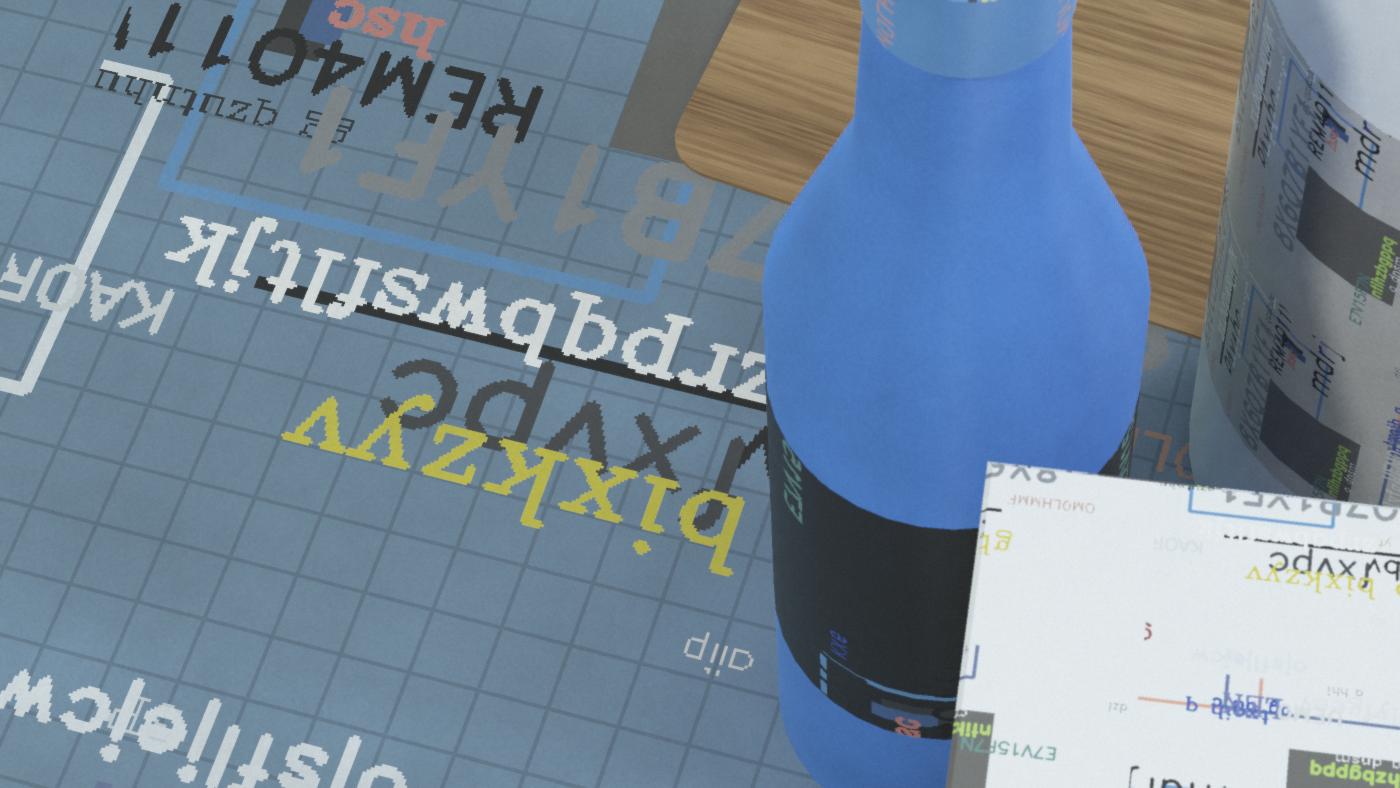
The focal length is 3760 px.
- Give me the range from the camera to the spot at pixel (x=935, y=606).
(A) 1.104m
(B) 0.609m
- (B) 0.609m
- Looking at this photo, would you say the spot at pixel (x=1293, y=228) is nearer to the camera than the spot at pixel (x=269, y=443)?
(A) No
(B) Yes
- (B) Yes
- In this photo, does the spot at pixel (x=614, y=228) lie less than 1m from the point the shot was taken from?
(A) Yes
(B) No
- (A) Yes
- distance from the spot at pixel (x=614, y=228) to the spot at pixel (x=1293, y=228)?
(A) 0.085m
(B) 0.183m
- (B) 0.183m
- Looking at this photo, what's the depth of the spot at pixel (x=1346, y=31)?
(A) 0.813m
(B) 0.563m
- (B) 0.563m
